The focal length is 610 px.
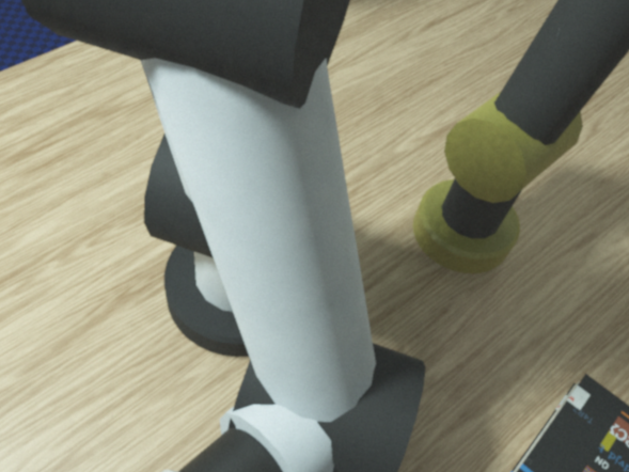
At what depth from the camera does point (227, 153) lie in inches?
10.90

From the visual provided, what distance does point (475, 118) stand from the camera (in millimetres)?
528

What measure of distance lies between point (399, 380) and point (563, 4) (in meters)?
0.285

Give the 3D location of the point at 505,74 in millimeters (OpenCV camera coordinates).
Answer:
(257, -218, 857)

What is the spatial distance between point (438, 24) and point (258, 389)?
67.7 cm

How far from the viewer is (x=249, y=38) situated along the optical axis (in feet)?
0.730

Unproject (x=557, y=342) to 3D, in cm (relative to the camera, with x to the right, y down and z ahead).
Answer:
(23.9, 10.5, 61.7)

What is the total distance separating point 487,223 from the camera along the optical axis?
2.024 ft

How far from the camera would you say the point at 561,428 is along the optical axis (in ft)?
1.767

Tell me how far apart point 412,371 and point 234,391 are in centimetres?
18.4

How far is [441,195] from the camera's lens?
26.20 inches

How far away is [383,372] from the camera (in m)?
0.425

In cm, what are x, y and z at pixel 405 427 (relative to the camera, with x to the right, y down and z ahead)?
(6.0, 12.7, 40.5)

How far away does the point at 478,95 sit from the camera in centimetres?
82.5

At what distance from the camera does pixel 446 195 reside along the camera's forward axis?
0.642 m
